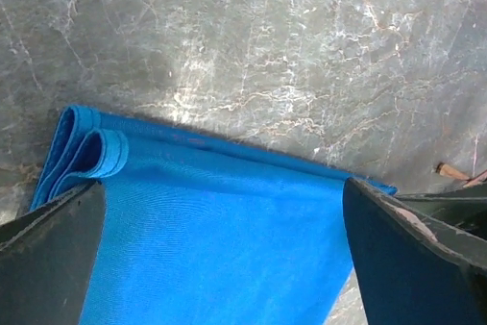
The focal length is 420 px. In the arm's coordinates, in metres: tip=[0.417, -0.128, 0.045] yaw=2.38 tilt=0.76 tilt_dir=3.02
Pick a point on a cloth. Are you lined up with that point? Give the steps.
Cloth: at (224, 263)
Where the gripper would land if lowered straight down: (185, 161)
Offset right in the image ≈ 0.025 m
Offset up in the image ≈ -0.076 m
Image right, in the arm's axes = (cos(yaw), sin(yaw)) = (cos(2.38), sin(2.38)) = (-0.724, 0.690)
Image up, in the arm's axes = (-sin(yaw), cos(yaw)) = (-0.690, -0.724)
Move = offset right × image right + offset up × image up = 0.025 × (-0.724, 0.690) + (-0.076) × (-0.690, -0.724) = (0.034, 0.072) m
New position = tip + move = (0.417, -0.128) + (0.034, 0.072) = (0.451, -0.056) m
Distance to move = √(0.034² + 0.072²) = 0.080 m
Lined up (within 0.02 m)? 0.080 ≥ 0.02, so no
